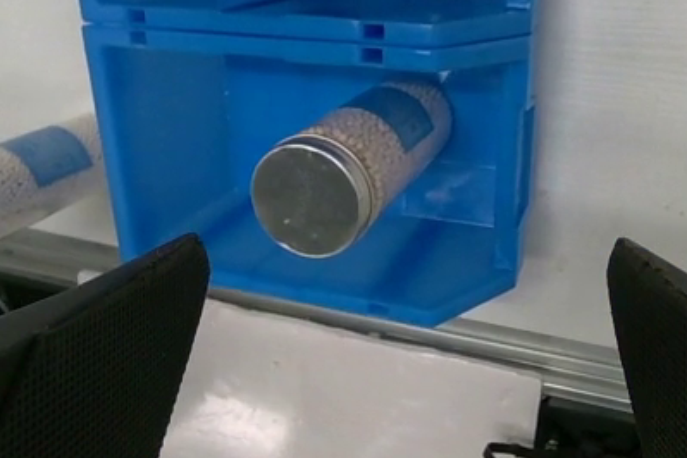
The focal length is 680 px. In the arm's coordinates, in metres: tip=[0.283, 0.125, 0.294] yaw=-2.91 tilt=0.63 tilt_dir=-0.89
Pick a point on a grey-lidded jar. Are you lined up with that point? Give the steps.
Grey-lidded jar: pixel (328, 178)
Going straight down, the gripper lands at: (570, 57)
Error right in the picture ≈ -0.087 m
Error up in the picture ≈ -0.037 m
Picture right, in the arm's axes = (cos(yaw), sin(yaw)) = (cos(-2.91), sin(-2.91)) = (-0.973, -0.230)
Picture up, in the arm's axes = (-sin(yaw), cos(yaw)) = (0.230, -0.973)
Move = error right × picture right + error up × picture up = -0.087 × (-0.973, -0.230) + (-0.037) × (0.230, -0.973) = (0.076, 0.056) m
Goal = tip + move = (0.283, 0.125) + (0.076, 0.056) = (0.359, 0.181) m
Distance to move = √(0.076² + 0.056²) = 0.094 m
Lined up (within 0.02 m)? 0.094 ≥ 0.02, so no
